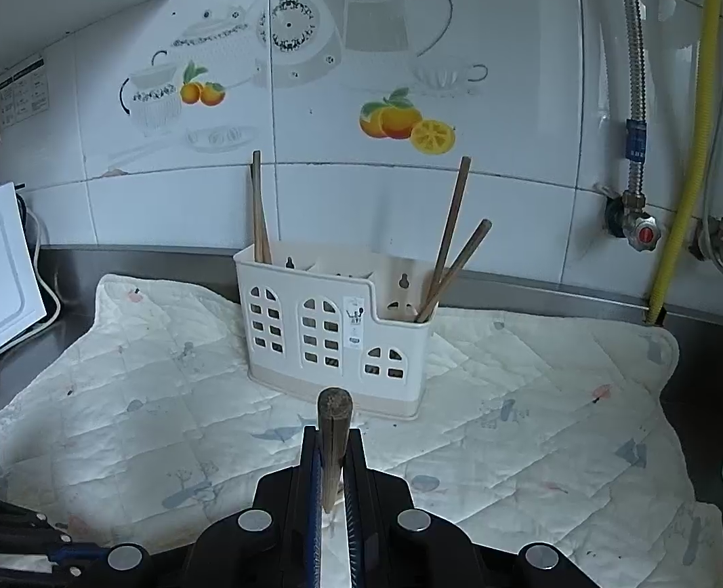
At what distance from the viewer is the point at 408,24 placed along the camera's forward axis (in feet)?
1.187

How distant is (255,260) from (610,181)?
1.269 ft

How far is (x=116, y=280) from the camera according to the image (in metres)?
0.538

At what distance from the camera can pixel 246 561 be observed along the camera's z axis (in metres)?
0.063

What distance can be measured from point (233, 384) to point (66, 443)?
199 mm

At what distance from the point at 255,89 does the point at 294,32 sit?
80mm

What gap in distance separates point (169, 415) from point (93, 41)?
0.533m

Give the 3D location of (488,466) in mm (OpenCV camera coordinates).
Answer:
(115, 150, 336)

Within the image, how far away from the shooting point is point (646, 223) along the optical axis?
316 mm

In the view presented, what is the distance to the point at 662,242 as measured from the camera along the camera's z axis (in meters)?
0.375

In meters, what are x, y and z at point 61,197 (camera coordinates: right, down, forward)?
(-0.493, -0.176, 0.553)

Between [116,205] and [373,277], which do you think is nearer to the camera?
[373,277]

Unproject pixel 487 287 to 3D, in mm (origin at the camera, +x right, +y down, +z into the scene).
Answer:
(136, -9, 437)

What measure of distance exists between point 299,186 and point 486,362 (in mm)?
288

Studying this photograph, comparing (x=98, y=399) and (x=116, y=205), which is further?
(x=116, y=205)

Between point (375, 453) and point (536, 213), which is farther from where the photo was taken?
point (536, 213)

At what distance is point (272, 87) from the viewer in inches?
16.56

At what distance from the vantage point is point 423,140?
41.0 cm

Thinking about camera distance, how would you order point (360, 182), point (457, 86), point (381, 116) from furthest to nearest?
1. point (360, 182)
2. point (381, 116)
3. point (457, 86)

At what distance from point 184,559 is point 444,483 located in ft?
0.983

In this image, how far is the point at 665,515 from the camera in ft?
0.839

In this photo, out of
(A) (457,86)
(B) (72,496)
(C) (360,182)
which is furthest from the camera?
(C) (360,182)

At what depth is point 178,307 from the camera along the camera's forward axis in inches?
20.64
